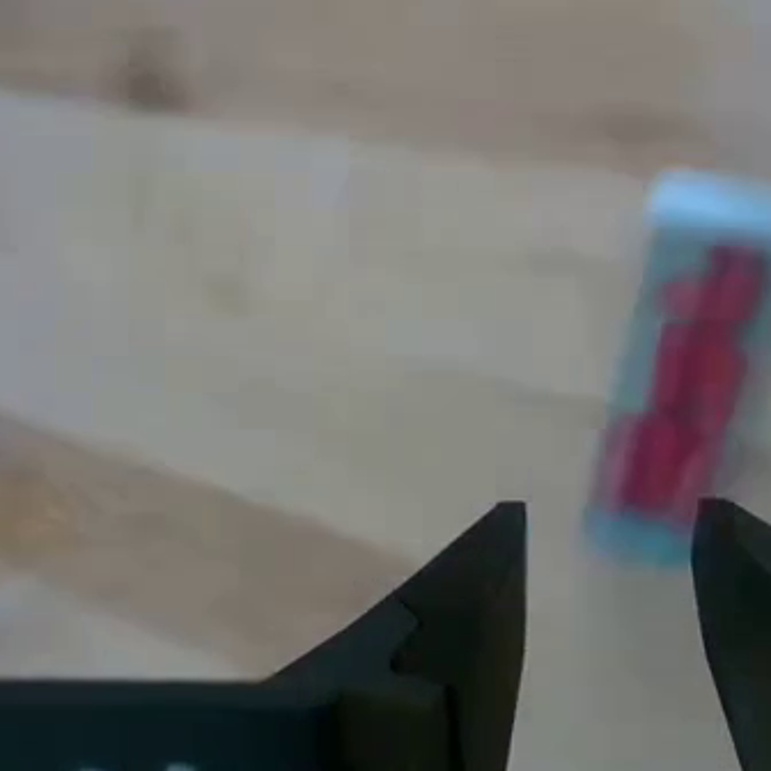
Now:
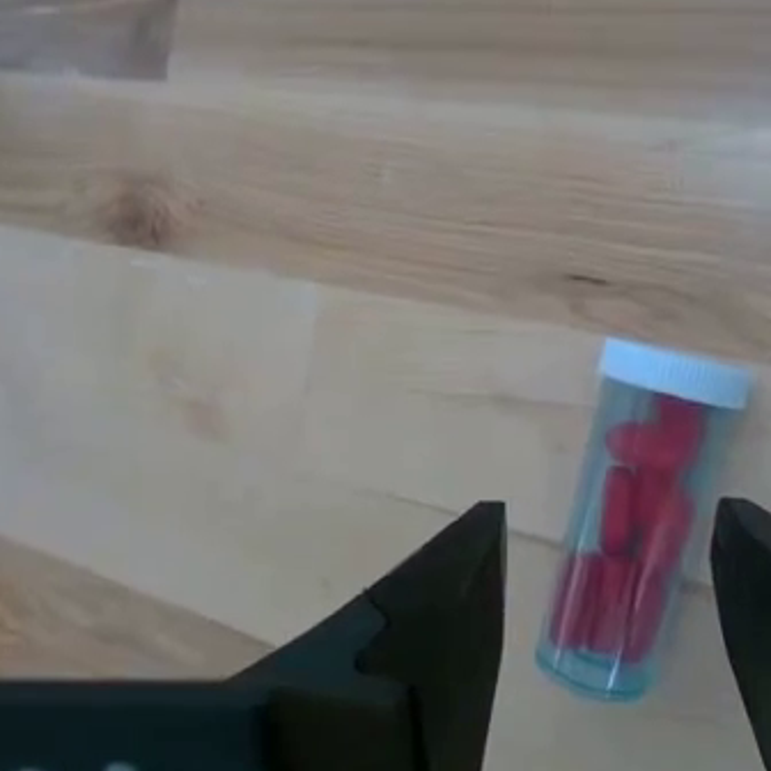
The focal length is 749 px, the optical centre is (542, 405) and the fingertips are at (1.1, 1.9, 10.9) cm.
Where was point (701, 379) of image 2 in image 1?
[759, 230]
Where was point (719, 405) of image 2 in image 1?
out of view
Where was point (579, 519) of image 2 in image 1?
[628, 382]
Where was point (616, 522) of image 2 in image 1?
[667, 384]
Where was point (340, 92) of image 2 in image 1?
out of view
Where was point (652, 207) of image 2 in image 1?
[702, 39]
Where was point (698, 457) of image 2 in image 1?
[758, 311]
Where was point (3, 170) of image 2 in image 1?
[10, 33]
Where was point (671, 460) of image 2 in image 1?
[728, 316]
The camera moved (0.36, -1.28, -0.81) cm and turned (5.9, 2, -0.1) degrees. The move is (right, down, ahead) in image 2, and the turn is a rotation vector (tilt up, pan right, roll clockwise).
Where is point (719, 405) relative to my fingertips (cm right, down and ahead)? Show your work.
Match in image 1: out of view, so can't triangulate
Estimated depth ≈ 12.5 cm
Right of the camera = (x − centre x) × depth ÷ focal length = (719 − 542) × 12.5 ÷ 749 = 3.0 cm
Down from the camera = (y − centre y) × depth ÷ focal length = (405 − 405) × 12.5 ÷ 749 = 0.0 cm
Offset = (right, down, depth) − fingertips = (3.0, 0.0, 12.5) − (1.1, 1.9, 10.9) = (1.9, -1.9, 1.6) cm
If I closed now, would that point be between the fingertips? no
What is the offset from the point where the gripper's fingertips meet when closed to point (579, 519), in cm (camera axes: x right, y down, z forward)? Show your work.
Match in image 1: (628, 382)
Lens distortion: small
Corrected for the turn = (628, 382) rotated by (-5.9, -2, 0.1) degrees = (602, 459)
Parallax in y = 459 − 519 = -60 px
Pixels from centre = 459 − 405 = 54 px
Depth = (focal length × move down − pixels from centre × move ahead) ÷ parallax = (749 × (-1.28) − 54 × (-0.81)) ÷ (-60) = (-958.72 − (-43.74)) ÷ (-60) = -914.98 ÷ (-60) = 15.2 cm
Right of the camera = (x − centre x) × depth ÷ focal length = (579 − 542) × 15.2 ÷ 749 = 0.8 cm
Down from the camera = (y − centre y) × depth ÷ focal length = (519 − 405) × 15.2 ÷ 749 = 2.3 cm
Offset = (right, down, depth) − fingertips = (0.8, 2.3, 15.2) − (1.1, 1.9, 10.9) = (-0.3, 0.4, 4.3) cm
If I closed now, would that point be between the fingertips? no
